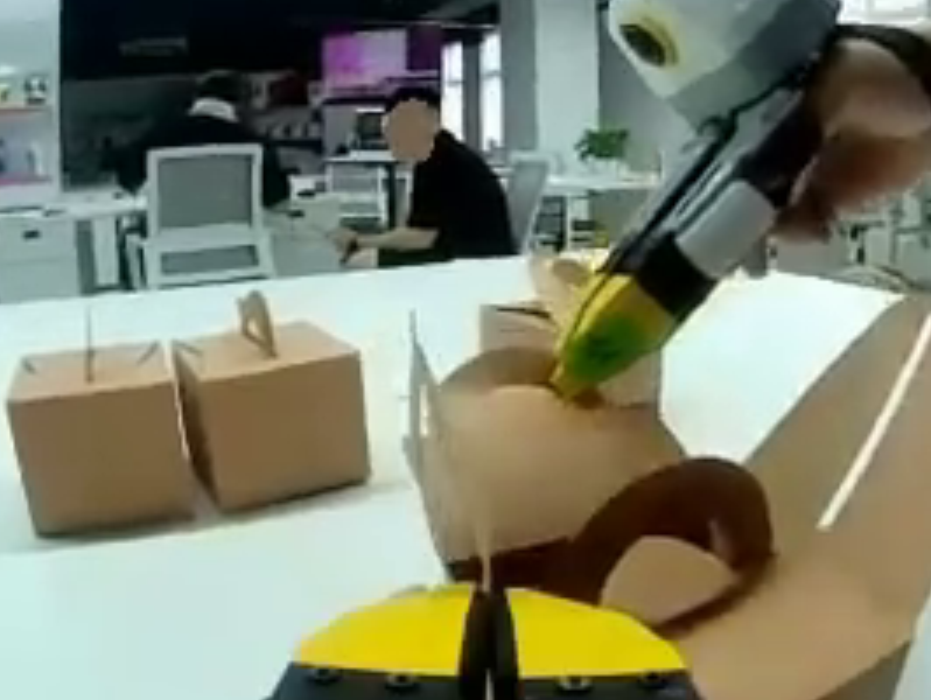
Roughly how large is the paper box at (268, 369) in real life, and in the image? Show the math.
True span ≈ 11.9 cm
Edges: (255, 294), (290, 494)
Span in pixels = √((290 - 255)² + (494 - 294)²) = 203 px
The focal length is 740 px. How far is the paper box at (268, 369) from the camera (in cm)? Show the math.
Depth = focal length · true span / span in pixels = 740 · 11.9 / 203 = 43.4 cm
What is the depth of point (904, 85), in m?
0.240
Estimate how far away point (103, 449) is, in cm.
35.4
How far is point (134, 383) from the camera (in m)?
0.366
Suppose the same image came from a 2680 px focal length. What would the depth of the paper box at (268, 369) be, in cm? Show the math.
Depth = focal length · true span / span in pixels = 2680 · 11.9 / 203 = 157.1 cm
